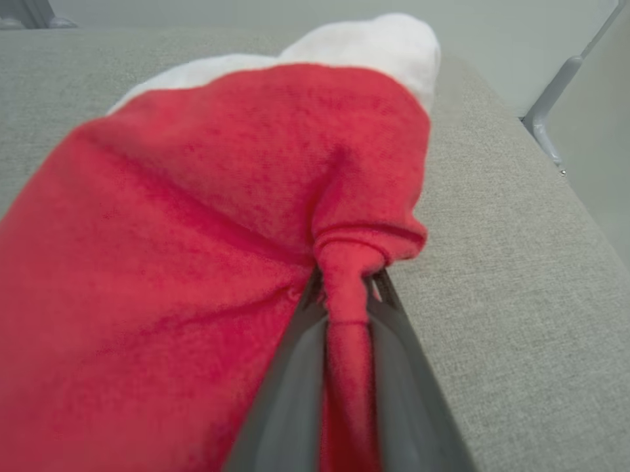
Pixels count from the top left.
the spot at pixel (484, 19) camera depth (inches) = 22
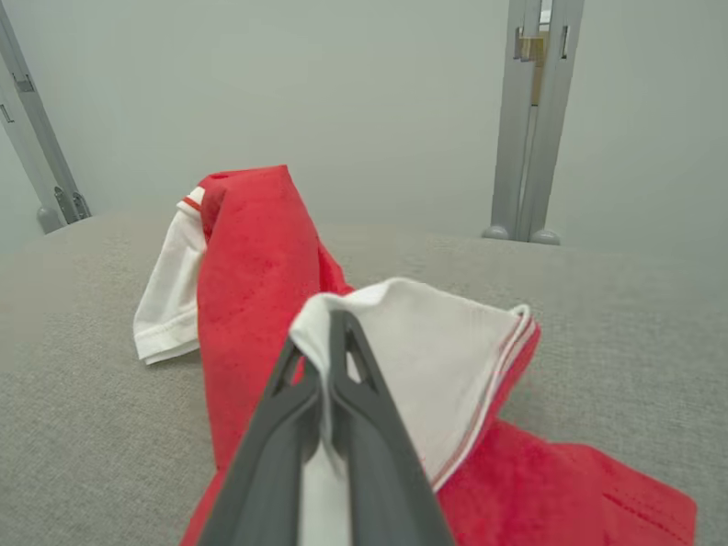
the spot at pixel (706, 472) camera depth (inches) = 8
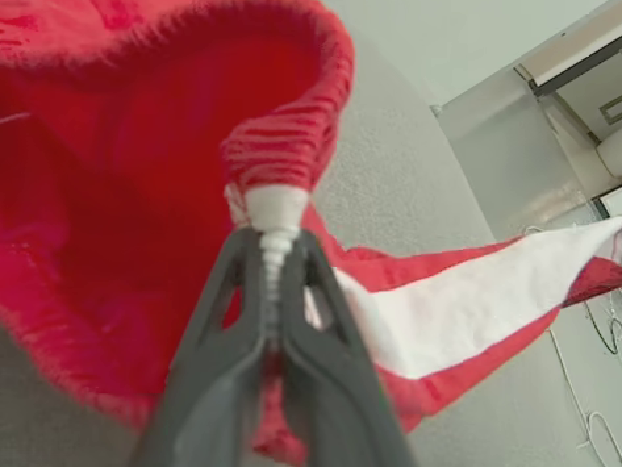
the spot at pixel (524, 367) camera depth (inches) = 21
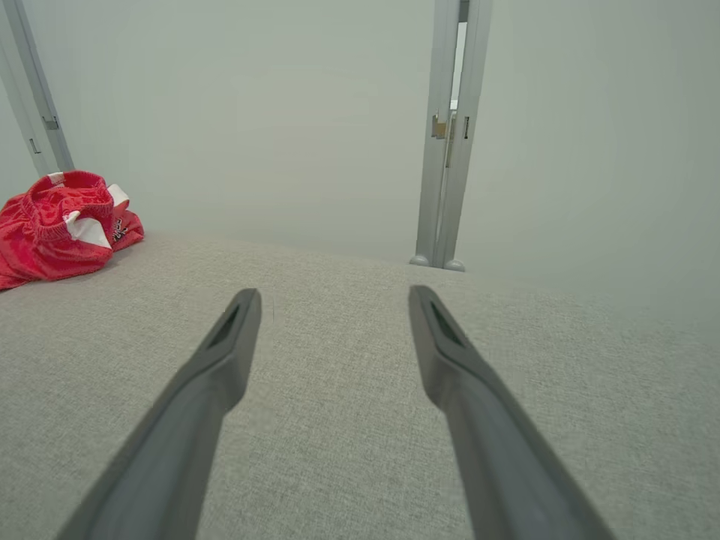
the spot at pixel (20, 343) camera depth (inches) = 12
